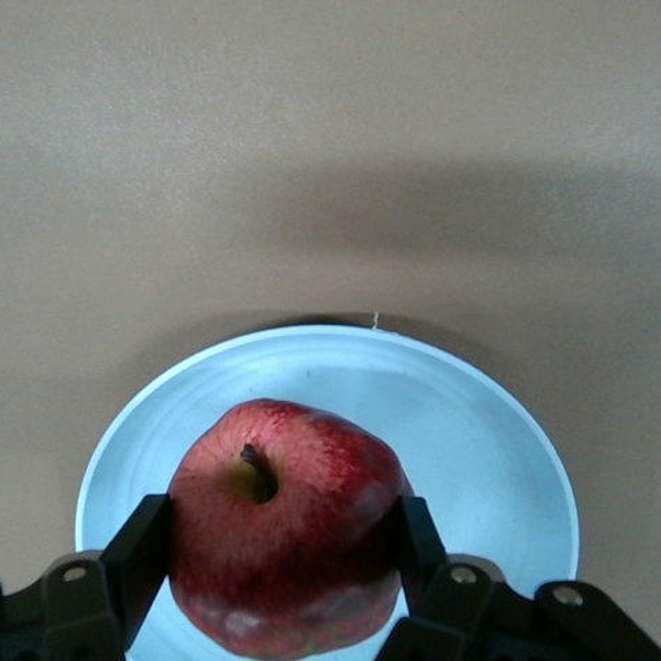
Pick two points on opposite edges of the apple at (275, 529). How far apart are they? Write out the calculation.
Real size: about 5.9 cm
Edge pixels: (174, 517), (394, 545)
Size in the image = sqrt((394 - 174)^2 + (545 - 517)^2) = 222 px
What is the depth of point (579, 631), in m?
0.093
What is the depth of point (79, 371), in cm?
22.2
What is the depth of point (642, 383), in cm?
21.6
